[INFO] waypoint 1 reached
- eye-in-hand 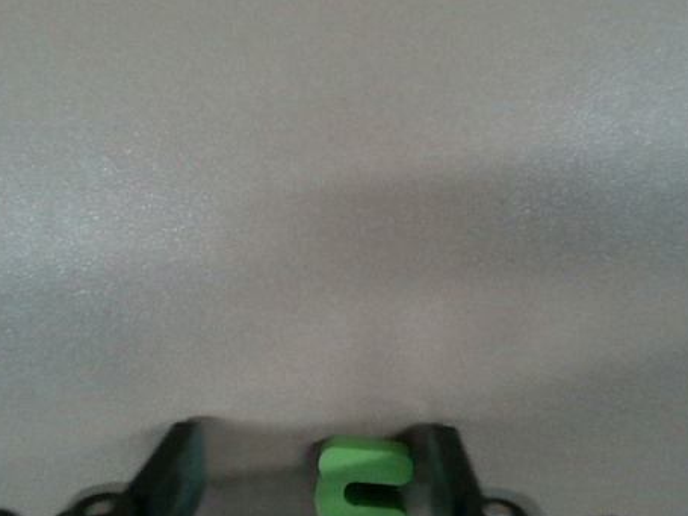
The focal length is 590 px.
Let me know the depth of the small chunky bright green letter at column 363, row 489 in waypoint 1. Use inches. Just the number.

6.1

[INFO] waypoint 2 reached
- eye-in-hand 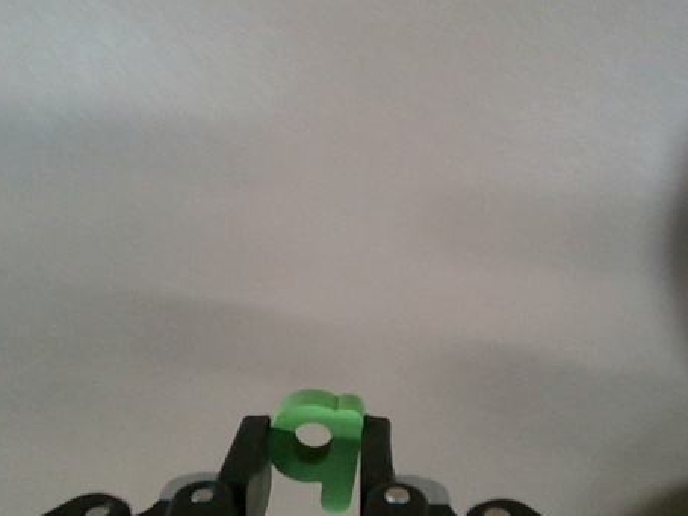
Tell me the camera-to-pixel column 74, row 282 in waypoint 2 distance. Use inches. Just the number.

10.5

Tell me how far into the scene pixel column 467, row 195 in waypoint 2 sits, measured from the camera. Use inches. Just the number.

9.6

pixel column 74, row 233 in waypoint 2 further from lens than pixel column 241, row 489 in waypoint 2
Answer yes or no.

Yes

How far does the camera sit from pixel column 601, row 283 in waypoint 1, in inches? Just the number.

6.1

